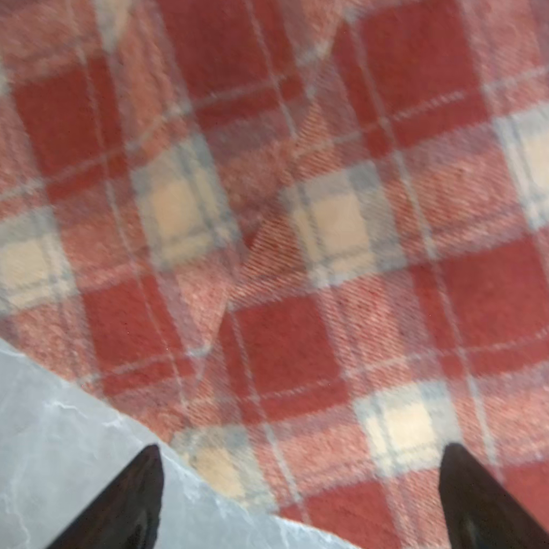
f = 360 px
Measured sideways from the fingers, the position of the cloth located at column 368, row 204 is 3cm right.
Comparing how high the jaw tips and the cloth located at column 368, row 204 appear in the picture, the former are lower.
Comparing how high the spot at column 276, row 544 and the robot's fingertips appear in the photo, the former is lower.
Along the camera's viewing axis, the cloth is 15cm out.
